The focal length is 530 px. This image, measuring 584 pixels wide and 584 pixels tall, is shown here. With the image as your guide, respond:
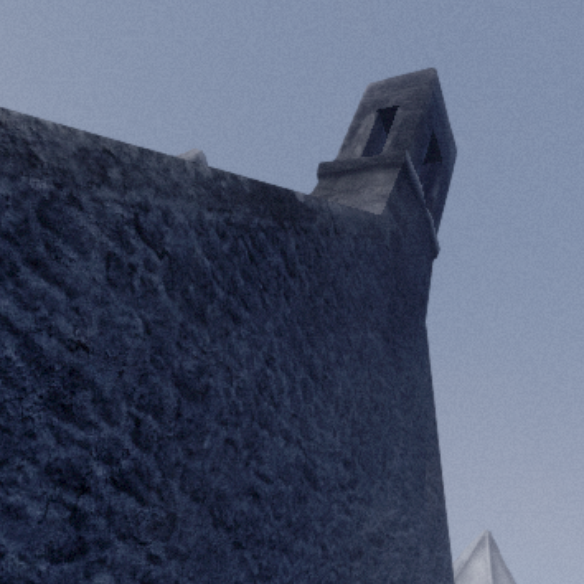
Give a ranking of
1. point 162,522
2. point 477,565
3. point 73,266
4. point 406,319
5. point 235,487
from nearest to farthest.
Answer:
1. point 73,266
2. point 162,522
3. point 235,487
4. point 406,319
5. point 477,565

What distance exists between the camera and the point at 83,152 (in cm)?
279

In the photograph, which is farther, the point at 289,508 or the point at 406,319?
the point at 406,319

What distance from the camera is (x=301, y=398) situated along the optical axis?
177 inches

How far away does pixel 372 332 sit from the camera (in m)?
5.97

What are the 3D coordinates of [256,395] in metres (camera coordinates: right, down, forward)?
(-0.25, 0.79, 3.92)

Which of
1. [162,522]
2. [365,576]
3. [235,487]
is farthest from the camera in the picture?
[365,576]

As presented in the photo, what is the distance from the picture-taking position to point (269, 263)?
4.13 m

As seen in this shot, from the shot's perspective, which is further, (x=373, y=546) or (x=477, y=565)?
(x=477, y=565)

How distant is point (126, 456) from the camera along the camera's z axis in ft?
9.30

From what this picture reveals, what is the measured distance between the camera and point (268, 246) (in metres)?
4.12

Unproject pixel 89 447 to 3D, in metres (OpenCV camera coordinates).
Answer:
(-0.99, 0.79, 2.65)

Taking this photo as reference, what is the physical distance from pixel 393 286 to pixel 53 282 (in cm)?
466

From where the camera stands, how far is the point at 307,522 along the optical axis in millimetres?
4557

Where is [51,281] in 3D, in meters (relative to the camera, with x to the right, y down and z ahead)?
(-1.08, -0.03, 2.53)

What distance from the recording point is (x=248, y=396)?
151 inches

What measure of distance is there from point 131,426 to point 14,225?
3.78 feet

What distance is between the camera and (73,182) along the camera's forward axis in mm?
2668

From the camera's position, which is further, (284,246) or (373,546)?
(373,546)

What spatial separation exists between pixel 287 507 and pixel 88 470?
2.11m

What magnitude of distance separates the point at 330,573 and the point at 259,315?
2.83 meters

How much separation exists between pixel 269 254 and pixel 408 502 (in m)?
4.23

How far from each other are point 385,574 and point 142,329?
4671 millimetres
